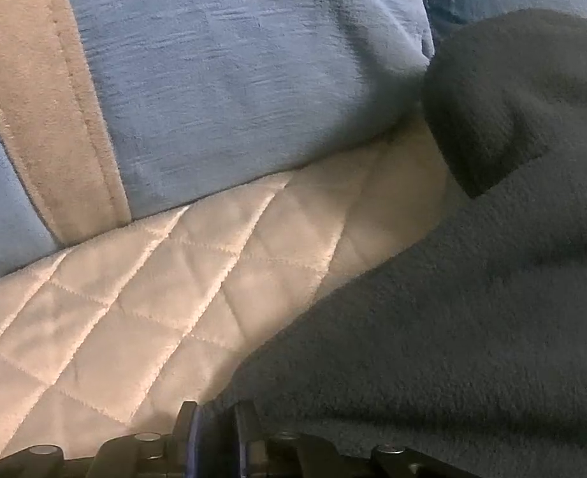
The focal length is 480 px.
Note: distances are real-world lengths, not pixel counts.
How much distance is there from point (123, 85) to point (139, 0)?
0.038 m

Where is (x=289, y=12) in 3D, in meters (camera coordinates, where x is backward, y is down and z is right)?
(-0.207, -0.107, 0.001)

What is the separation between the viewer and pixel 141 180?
8.51 inches

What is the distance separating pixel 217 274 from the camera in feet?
0.650

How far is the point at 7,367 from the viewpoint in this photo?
174 mm

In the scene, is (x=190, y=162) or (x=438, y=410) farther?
(x=190, y=162)

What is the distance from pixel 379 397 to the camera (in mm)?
125

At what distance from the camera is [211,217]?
0.221 metres

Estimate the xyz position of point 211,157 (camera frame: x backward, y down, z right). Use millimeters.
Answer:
(-225, -40, -39)

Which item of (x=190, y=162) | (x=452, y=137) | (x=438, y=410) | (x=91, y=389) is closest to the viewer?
(x=438, y=410)

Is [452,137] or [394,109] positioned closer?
[452,137]

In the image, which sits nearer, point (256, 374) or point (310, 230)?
point (256, 374)

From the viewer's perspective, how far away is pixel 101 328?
18.4 cm

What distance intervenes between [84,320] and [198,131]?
101mm

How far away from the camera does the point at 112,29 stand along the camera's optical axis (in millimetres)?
175

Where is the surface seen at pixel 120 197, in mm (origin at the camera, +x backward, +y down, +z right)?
(-216, -21, -82)

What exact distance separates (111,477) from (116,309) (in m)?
0.126

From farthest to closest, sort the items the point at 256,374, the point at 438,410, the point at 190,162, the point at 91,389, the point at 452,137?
the point at 190,162
the point at 452,137
the point at 91,389
the point at 256,374
the point at 438,410

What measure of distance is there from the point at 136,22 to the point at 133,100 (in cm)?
3.6

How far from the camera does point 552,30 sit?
19.1 centimetres

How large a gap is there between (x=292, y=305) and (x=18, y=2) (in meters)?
0.168

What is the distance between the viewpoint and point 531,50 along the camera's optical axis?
0.185 m

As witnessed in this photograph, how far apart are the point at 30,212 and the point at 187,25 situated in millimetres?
113
